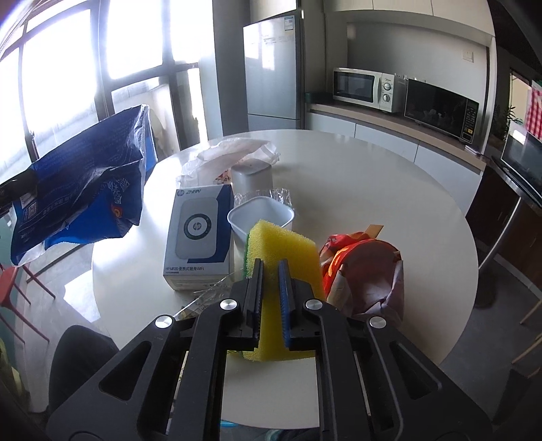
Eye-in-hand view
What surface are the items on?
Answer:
They are on a white table with rounded edges.
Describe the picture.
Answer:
A black gripper reaches over a white table holding a yellow item, a grey box, plastic wrappers and other items, with a shiny blue bag at the left and a kitchen area behind.
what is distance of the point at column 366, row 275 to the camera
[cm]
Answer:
That's 16 cm.
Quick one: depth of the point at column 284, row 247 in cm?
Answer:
Close to 14 cm.
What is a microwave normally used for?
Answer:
Heating food
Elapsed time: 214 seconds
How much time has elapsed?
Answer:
The elapsed time is 214 seconds.
